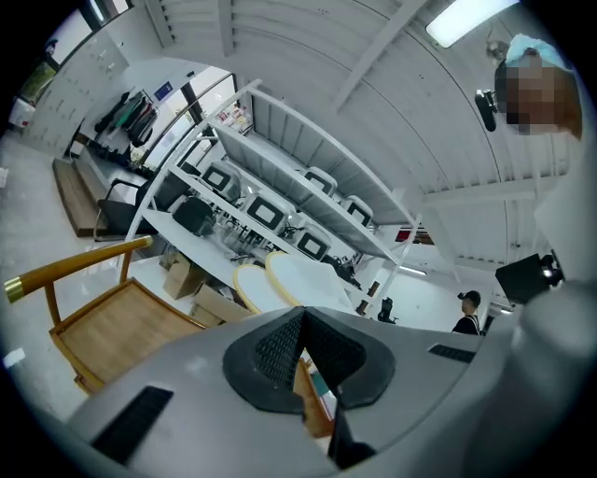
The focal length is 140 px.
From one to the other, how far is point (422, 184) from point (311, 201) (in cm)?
194.0

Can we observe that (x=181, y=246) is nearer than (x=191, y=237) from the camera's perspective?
Yes

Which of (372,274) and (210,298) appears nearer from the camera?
(210,298)

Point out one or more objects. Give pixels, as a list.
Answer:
- slippers (289, 280)
- table (312, 285)

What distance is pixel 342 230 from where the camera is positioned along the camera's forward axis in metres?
1.379

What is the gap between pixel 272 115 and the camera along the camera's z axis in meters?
0.988

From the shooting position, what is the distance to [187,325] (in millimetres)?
303

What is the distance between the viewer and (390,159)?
1707 millimetres

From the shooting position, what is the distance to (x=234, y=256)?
3.582 feet

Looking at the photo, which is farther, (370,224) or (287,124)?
(370,224)

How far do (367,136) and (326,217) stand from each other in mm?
1415

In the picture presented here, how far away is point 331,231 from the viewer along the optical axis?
5.324 ft

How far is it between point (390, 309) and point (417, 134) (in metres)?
4.322

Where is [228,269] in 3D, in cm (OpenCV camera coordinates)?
(-53.5, 21.6, 94.4)

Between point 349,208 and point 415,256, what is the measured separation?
4.228m

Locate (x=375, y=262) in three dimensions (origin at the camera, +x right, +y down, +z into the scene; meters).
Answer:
(0.864, 0.275, 1.552)

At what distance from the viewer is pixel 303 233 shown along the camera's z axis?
1.106 m

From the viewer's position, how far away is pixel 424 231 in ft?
12.031
